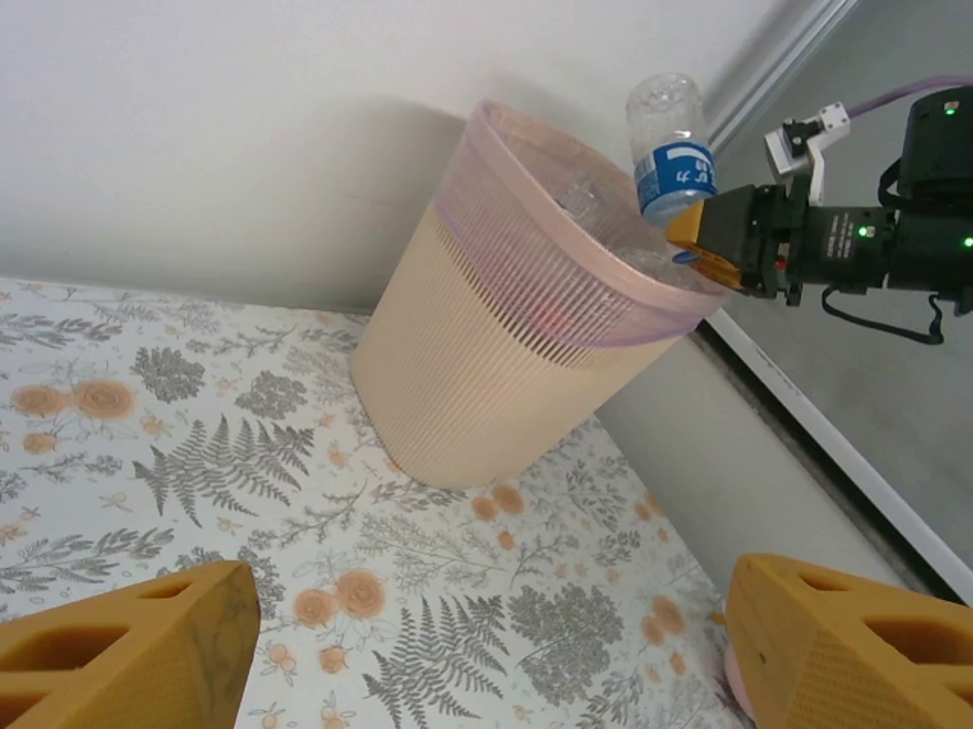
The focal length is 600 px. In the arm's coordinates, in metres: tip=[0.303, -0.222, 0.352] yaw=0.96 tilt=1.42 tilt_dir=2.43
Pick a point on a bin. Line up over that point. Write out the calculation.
Bin: pixel (500, 350)
Where the gripper would land: below the image
Offset right in the image: about 0.105 m
Offset up in the image: about 0.333 m
Image right, in the arm's axes = (cos(yaw), sin(yaw)) = (cos(0.96), sin(0.96)) = (0.574, 0.819)
Image up, in the arm's axes = (-sin(yaw), cos(yaw)) = (-0.819, 0.574)
Move = offset right * image right + offset up * image up = 0.105 * (0.574, 0.819) + 0.333 * (-0.819, 0.574) = (-0.212, 0.277) m
Goal = tip + move = (0.303, -0.222) + (-0.212, 0.277) = (0.091, 0.055) m
Distance to move = sqrt((-0.212)^2 + 0.277^2) = 0.349 m
Lined up to begin with (within 0.02 m)? 0.349 >= 0.02, so no
